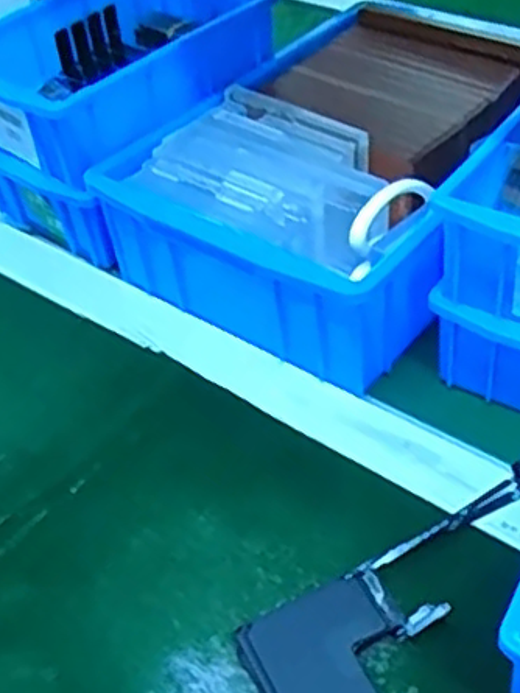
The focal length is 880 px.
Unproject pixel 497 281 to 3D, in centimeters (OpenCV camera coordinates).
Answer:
(11.3, -3.1, 41.6)

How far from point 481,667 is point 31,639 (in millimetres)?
198

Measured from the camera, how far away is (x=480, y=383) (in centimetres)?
46.6

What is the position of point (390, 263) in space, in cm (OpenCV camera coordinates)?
(6.4, -4.0, 42.9)

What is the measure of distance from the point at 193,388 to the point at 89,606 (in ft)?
0.46

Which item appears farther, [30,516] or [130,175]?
[130,175]

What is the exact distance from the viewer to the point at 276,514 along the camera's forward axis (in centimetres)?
43.0

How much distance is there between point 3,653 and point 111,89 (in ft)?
1.07

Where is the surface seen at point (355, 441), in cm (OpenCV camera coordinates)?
(5.0, 5.0, 45.8)

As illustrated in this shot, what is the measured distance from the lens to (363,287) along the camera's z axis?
427 millimetres

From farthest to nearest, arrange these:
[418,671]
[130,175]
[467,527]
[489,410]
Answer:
1. [130,175]
2. [489,410]
3. [467,527]
4. [418,671]

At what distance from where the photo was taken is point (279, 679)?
0.36 meters

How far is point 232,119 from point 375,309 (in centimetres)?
19.1

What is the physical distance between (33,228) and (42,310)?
10.5 centimetres

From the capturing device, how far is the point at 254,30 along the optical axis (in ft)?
1.96

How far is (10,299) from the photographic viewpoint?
56.7 centimetres

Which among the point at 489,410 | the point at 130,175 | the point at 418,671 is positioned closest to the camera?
the point at 418,671

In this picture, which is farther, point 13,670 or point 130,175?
point 130,175

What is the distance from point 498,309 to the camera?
42.5 cm

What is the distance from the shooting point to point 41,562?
421 mm

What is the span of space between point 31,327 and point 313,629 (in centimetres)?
28.1

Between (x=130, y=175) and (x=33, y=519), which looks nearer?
(x=33, y=519)

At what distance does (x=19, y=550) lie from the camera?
0.43 metres
